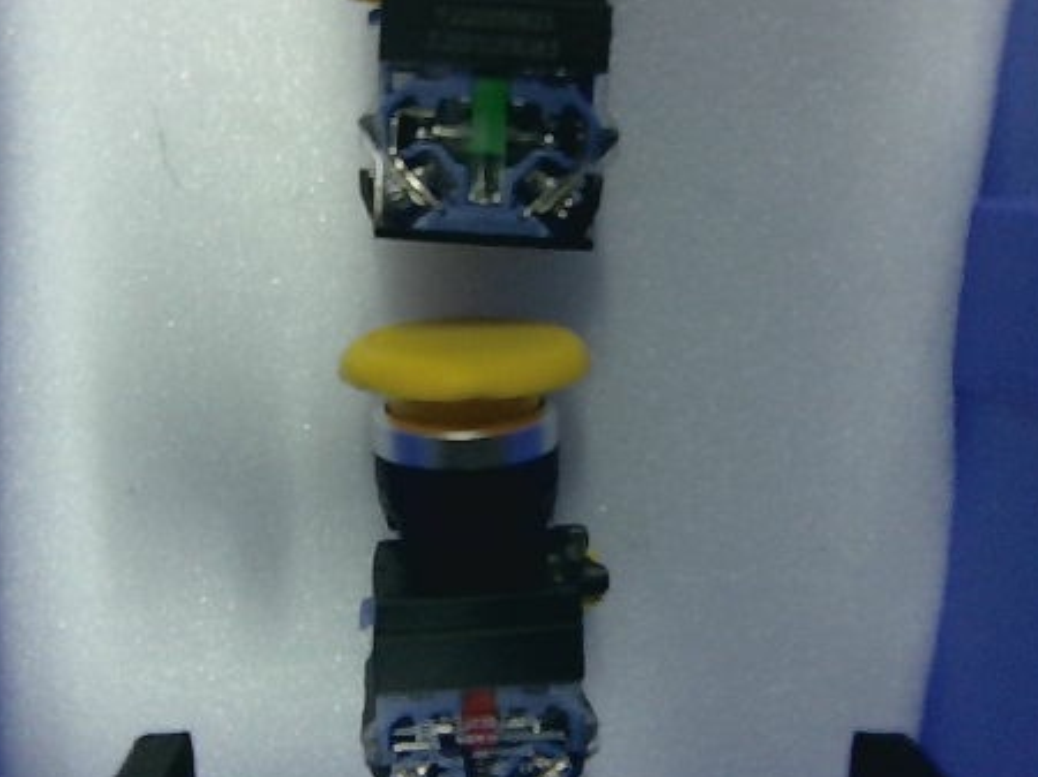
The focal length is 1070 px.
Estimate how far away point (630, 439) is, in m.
0.21
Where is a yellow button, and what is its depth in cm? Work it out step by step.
Pixel: (430, 360)
Edges: (342, 360), (589, 360)
Size in pixels = 589 − 342 = 247 px
Physical size ≈ 4.1 cm
Distance from the camera = focal length × physical size ÷ size in pixels = 1070 × 4.1 ÷ 247 = 17.8 cm
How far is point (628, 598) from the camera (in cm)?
21.2
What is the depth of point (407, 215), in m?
0.17
